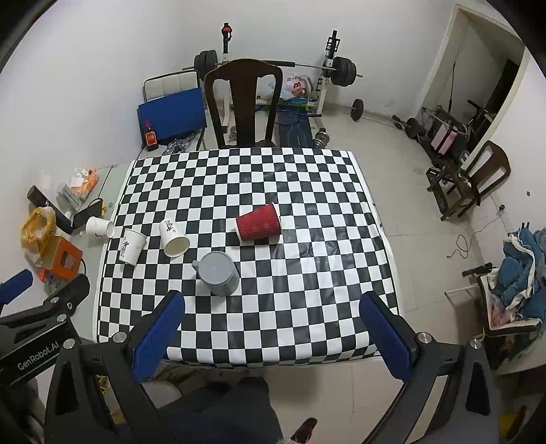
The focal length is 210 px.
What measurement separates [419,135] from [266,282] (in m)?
3.03

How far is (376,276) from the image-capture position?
53.2cm

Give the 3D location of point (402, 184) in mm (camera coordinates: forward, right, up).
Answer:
(1734, 1276, 464)

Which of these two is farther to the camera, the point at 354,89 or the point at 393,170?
the point at 354,89

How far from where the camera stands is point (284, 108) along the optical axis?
183.6cm

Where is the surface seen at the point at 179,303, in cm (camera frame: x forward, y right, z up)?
(10.8, -5.3, -4.1)

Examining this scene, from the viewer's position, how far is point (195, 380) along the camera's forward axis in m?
0.85

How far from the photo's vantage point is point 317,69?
177.7 centimetres

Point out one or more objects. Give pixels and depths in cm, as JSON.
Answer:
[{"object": "bench", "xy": [295, 132], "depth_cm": 170.8}, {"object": "grey mug", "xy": [218, 273], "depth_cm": 41.6}, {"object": "checkered table", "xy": [273, 307], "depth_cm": 48.2}, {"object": "red ribbed cup", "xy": [258, 223], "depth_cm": 51.2}]

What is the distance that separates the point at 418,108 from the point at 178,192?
321.7cm

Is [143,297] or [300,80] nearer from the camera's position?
[143,297]

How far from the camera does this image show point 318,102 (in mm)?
1923

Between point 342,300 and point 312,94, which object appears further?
point 312,94

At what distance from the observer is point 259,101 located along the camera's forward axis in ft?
6.58

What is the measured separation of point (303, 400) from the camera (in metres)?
0.88

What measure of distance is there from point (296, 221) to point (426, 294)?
53.26 inches

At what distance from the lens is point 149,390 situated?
21.32 inches

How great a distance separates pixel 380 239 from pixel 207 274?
50.0 cm
